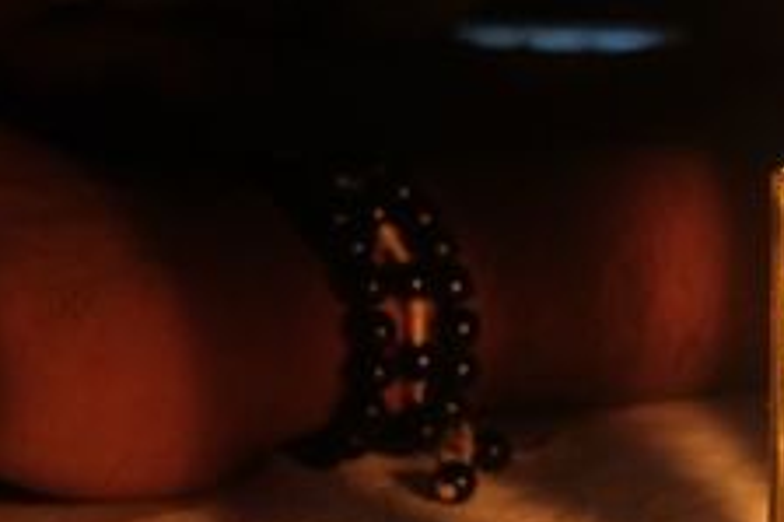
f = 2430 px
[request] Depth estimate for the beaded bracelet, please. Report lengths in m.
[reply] 0.406 m
